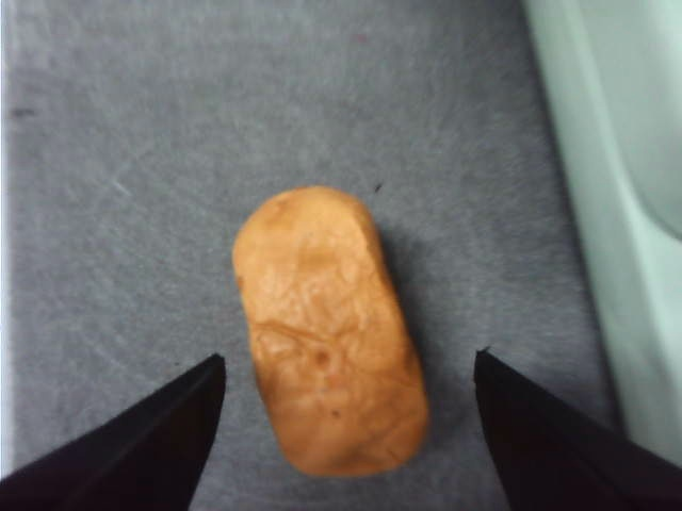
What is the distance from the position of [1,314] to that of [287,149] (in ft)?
0.405

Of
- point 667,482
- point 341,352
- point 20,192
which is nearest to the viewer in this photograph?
point 667,482

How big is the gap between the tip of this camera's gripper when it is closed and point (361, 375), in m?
0.011

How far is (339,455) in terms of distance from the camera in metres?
0.131

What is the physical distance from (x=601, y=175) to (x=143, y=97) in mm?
173

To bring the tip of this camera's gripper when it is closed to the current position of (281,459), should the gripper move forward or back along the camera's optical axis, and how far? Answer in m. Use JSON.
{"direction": "forward", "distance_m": 0.052}

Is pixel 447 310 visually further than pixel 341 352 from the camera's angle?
Yes

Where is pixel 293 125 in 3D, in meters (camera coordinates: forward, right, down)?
(0.200, -0.023, -0.054)

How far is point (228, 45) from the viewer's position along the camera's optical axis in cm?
20.4

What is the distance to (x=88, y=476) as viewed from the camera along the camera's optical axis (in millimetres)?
72

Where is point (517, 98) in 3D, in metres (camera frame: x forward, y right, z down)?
(0.209, 0.073, -0.067)

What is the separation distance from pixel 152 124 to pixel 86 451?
0.150 m

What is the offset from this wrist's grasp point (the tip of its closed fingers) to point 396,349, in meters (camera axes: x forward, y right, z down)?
(0.014, 0.013, -0.002)

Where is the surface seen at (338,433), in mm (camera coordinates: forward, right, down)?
(130, -3, 49)

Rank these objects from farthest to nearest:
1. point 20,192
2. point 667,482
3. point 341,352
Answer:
1. point 20,192
2. point 341,352
3. point 667,482

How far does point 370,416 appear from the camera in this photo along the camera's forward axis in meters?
0.132

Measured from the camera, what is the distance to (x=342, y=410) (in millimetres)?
131

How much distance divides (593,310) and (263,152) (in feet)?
0.482

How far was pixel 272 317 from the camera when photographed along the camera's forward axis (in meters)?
0.138

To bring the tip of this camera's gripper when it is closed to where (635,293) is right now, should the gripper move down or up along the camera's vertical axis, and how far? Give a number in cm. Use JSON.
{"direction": "up", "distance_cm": 1.8}

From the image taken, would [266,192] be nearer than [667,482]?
No

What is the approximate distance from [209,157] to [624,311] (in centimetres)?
15.8

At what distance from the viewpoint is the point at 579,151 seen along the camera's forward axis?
153mm

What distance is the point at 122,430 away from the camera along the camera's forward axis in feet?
0.277

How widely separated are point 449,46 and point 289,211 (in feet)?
0.390

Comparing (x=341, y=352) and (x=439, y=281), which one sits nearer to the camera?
(x=341, y=352)

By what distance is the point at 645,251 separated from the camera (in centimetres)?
13.9
